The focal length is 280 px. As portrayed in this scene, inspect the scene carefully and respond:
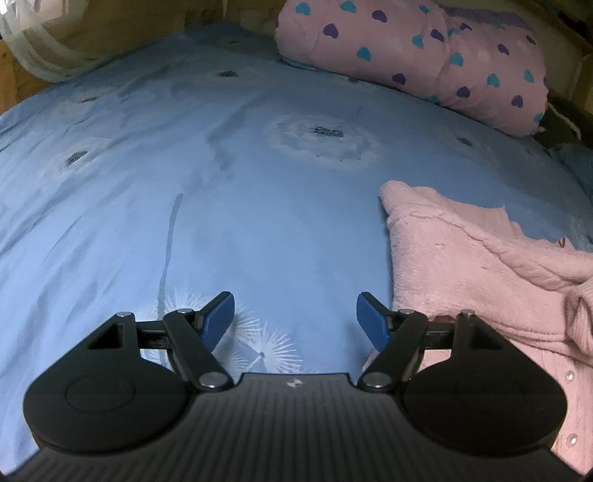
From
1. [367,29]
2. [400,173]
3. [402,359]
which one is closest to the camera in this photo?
[402,359]

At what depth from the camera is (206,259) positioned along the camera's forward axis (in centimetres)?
21.7

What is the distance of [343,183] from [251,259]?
0.152m

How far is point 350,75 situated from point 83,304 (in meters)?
0.826

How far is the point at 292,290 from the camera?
206 millimetres

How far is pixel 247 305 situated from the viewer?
0.628ft

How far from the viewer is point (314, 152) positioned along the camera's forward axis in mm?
357

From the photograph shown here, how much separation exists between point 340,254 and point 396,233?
0.054 meters

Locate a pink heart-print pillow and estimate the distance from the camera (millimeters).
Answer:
(426, 59), 586 millimeters

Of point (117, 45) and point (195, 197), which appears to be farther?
point (117, 45)

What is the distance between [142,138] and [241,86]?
28.7 centimetres

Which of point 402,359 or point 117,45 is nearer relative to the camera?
point 402,359

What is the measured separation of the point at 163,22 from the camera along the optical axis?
80.0 centimetres

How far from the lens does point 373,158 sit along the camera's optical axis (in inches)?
14.55

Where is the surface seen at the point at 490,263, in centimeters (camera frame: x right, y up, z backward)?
(17.0, -2.5, -19.8)

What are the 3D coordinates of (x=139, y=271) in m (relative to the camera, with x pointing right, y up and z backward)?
(-0.127, -0.029, -0.201)

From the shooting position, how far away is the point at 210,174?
30.2cm

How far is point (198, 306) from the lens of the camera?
0.184 metres
